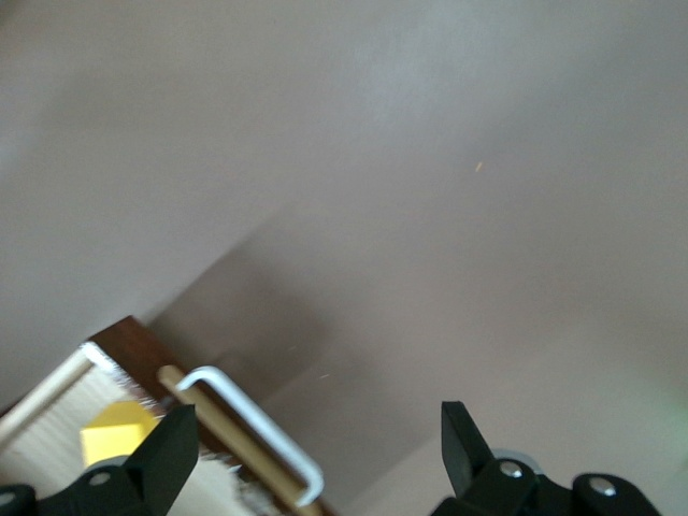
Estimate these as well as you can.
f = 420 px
Along where the gripper points, the separation between its tips and the block at column 116, row 436 is 18.1 cm.
Laterally, the block at column 116, row 436 lies away from the gripper tips by 18.5 cm to the left.
From the wrist cam's viewpoint, getting the tool on the block at column 116, row 436 means going down.
